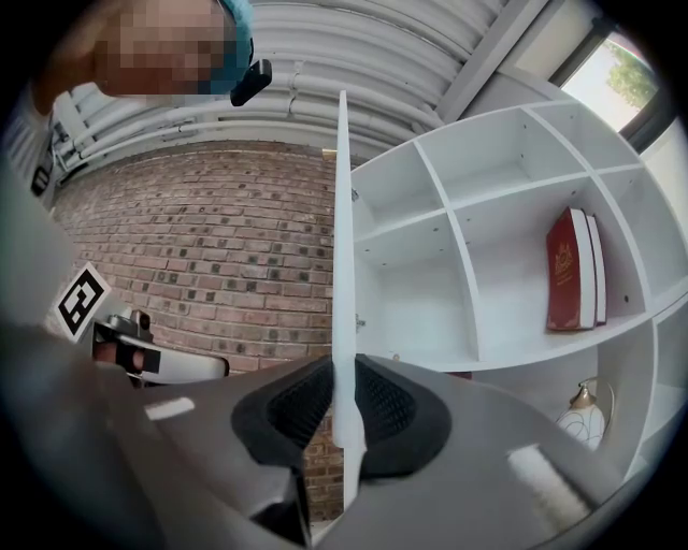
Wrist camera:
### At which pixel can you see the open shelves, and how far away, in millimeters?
477,265, 423 mm

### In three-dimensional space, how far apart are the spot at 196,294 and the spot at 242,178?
Roughly 655 mm.

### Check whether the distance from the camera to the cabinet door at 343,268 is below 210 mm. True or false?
true

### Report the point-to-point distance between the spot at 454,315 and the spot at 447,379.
Estimated: 473 mm.

